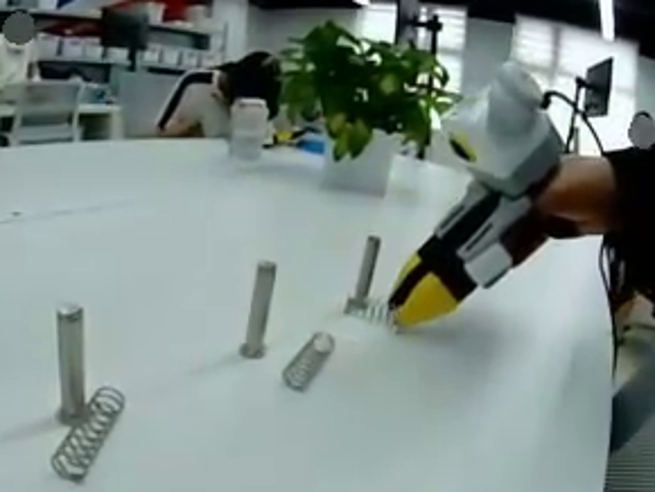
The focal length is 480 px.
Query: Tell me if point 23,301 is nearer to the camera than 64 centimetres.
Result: Yes.
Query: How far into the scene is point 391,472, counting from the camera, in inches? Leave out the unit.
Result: 8.3
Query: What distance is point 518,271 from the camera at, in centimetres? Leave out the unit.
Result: 61.2
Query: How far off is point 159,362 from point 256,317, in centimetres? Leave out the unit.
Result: 6.3
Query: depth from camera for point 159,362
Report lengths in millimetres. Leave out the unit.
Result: 255
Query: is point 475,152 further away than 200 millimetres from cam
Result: Yes.
